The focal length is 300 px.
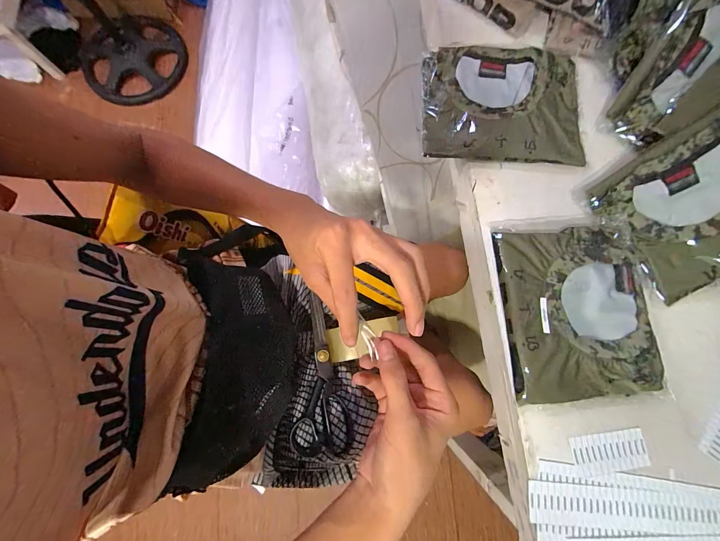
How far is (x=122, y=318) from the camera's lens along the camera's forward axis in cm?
26.3

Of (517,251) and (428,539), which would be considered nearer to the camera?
(517,251)

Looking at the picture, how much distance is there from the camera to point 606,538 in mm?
353

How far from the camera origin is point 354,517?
9.02 inches

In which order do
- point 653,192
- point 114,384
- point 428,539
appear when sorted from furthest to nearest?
point 428,539, point 653,192, point 114,384

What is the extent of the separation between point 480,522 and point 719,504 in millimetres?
1016

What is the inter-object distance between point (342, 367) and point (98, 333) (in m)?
0.289

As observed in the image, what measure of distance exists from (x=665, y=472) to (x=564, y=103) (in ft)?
1.675

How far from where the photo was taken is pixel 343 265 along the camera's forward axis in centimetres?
21.7

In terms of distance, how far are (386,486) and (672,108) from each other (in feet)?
1.941

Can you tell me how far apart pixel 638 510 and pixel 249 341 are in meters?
0.508

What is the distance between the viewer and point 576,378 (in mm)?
371

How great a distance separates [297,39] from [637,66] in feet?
3.952

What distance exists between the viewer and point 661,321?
1.321 ft

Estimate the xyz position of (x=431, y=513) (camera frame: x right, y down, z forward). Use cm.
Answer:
(27.9, 94.7, 118.1)

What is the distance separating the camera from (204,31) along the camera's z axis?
1.456m

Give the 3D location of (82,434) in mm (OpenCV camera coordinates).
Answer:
(-204, 121, 223)

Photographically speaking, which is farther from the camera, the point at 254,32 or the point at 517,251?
the point at 254,32

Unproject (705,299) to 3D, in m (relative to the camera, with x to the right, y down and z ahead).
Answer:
(0.465, 0.039, 0.408)

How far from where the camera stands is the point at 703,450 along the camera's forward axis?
376 millimetres

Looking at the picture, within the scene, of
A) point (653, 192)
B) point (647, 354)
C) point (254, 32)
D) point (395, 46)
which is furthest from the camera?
point (254, 32)

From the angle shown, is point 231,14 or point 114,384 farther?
point 231,14

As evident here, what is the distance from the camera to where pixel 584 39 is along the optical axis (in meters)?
0.465
